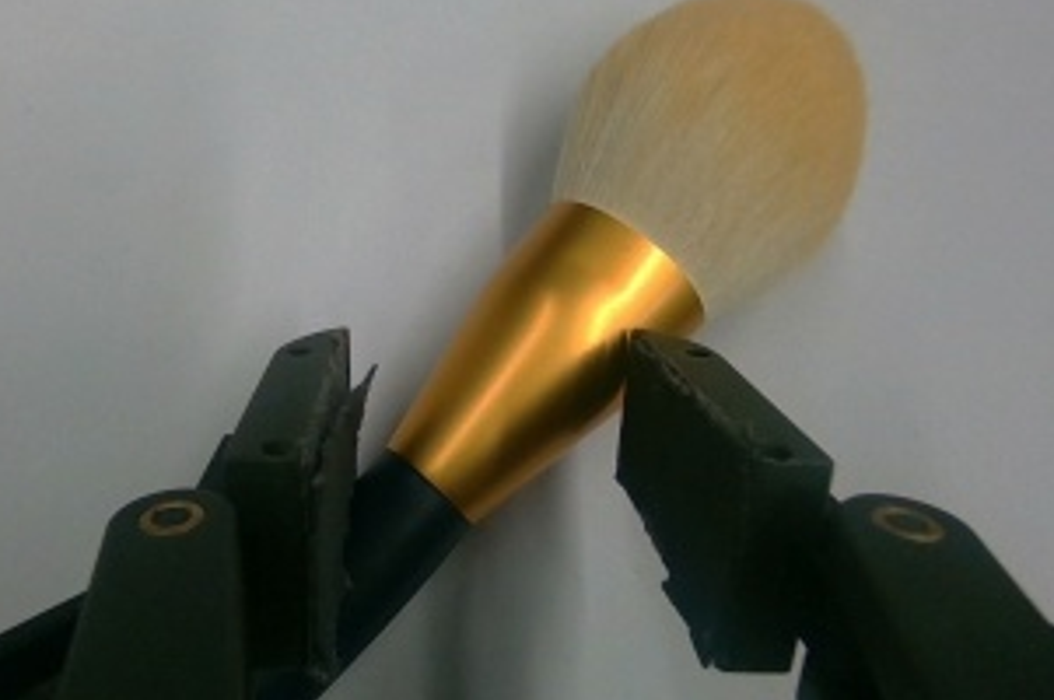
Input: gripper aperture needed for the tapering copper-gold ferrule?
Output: 2.1 cm.
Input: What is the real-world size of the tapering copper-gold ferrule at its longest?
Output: 4.0 cm.
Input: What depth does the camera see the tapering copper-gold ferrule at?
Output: 9.3 cm.
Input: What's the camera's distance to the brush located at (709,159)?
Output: 9.5 cm.
